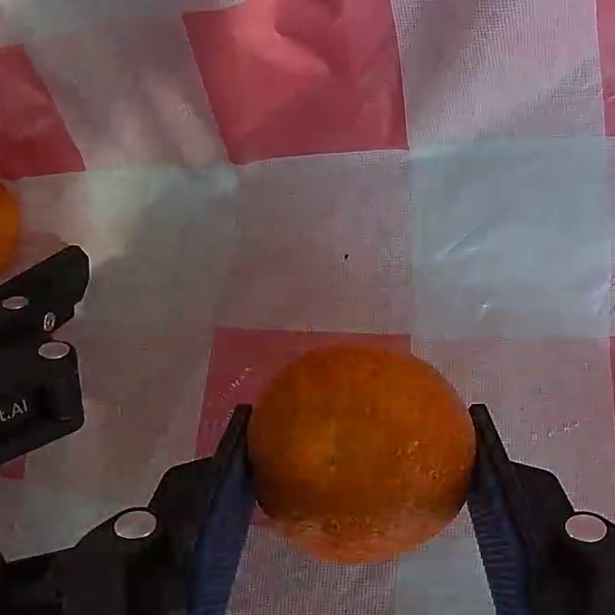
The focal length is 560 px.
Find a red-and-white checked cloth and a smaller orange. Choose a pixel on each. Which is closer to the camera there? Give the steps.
Red-and-white checked cloth: at (610, 52), depth ≈ 13.5 cm
Smaller orange: at (359, 440), depth ≈ 9.3 cm
Depths: 9.3 < 13.5
Closer: smaller orange
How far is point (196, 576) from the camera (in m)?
0.071
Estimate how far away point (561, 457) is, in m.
0.128
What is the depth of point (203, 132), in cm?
17.8
